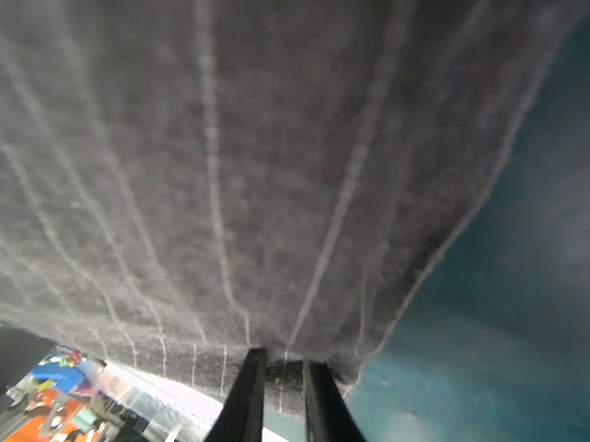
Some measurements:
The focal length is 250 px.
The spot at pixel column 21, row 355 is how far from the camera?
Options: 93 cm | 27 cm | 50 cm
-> 27 cm
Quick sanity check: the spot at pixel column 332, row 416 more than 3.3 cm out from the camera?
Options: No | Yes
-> Yes
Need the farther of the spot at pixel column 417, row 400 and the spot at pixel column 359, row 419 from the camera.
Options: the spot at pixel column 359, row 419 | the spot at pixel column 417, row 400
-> the spot at pixel column 359, row 419
